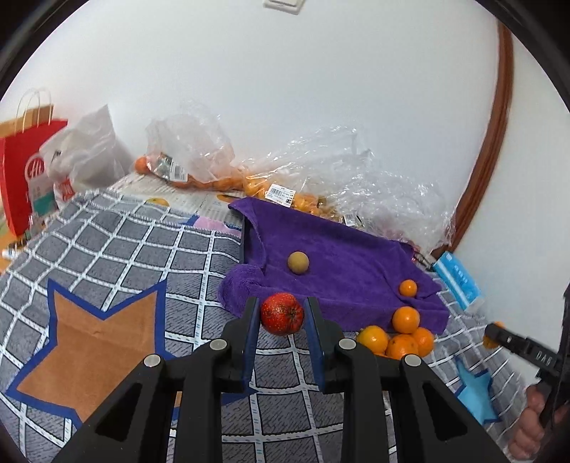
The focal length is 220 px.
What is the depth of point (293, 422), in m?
0.118
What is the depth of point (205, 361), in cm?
6.5
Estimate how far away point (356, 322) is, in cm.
21.1
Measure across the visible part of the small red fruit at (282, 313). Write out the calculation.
True size ≈ 2.4 cm
Edge pixels: (282, 292), (282, 336)
Apparent size = 336 − 292 = 44 px
